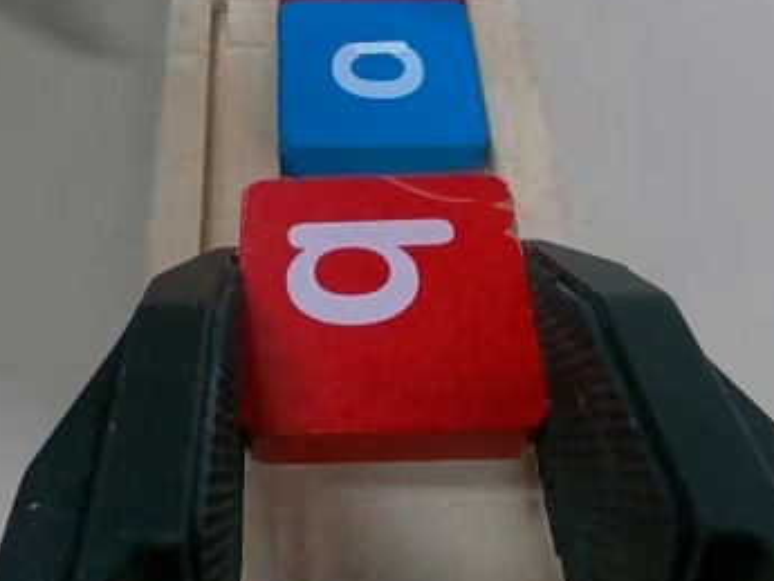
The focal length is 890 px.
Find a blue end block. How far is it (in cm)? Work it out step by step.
Position in the image: (382, 99)
Opposite edges: (279, 88), (481, 88)
Span in pixels = 481 - 279 = 202 px
True span ≈ 3.0 cm
Depth = focal length × true span / span in pixels = 890 × 3.0 / 202 = 13.2 cm
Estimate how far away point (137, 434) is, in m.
0.07
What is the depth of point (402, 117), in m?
0.13
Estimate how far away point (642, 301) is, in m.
0.08
